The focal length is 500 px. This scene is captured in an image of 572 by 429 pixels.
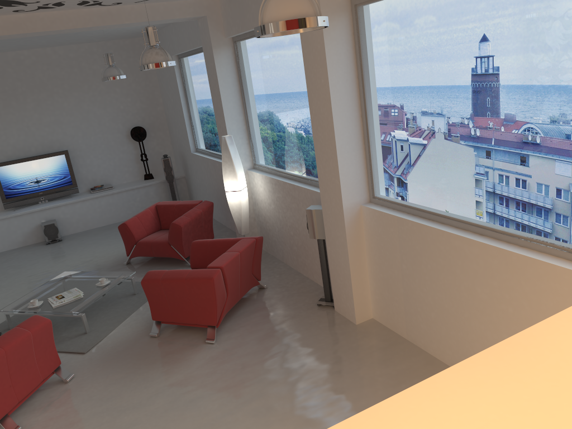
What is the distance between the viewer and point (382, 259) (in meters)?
4.57

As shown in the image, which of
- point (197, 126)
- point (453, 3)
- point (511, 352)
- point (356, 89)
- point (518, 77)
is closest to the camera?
point (511, 352)

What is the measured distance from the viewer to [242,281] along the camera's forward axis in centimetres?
545

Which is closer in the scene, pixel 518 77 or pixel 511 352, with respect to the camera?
pixel 511 352

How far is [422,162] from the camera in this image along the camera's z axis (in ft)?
13.0

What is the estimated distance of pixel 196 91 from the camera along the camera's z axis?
8679 millimetres

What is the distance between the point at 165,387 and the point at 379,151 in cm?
282

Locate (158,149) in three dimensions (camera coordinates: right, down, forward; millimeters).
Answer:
(-2754, -1398, 10736)

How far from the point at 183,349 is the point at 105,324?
129 cm

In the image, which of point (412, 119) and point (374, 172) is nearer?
point (412, 119)

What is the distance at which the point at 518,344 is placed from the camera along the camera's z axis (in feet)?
4.45

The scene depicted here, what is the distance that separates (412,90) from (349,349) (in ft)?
7.68

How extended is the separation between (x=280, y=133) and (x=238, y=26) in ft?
4.65

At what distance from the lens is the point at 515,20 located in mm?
2913

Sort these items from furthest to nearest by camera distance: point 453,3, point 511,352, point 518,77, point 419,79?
1. point 419,79
2. point 453,3
3. point 518,77
4. point 511,352

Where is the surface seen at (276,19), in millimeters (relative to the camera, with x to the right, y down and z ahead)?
(-44, -937, 2377)

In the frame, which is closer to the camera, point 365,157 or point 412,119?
point 412,119

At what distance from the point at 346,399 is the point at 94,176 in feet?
26.5

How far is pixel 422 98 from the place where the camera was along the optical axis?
12.4 ft

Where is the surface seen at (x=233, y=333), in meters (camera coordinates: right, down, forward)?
(-0.55, 1.23, 5.12)

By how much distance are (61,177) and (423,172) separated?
7.99 metres

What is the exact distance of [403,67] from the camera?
387cm

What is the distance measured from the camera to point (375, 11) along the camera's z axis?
3.99 metres
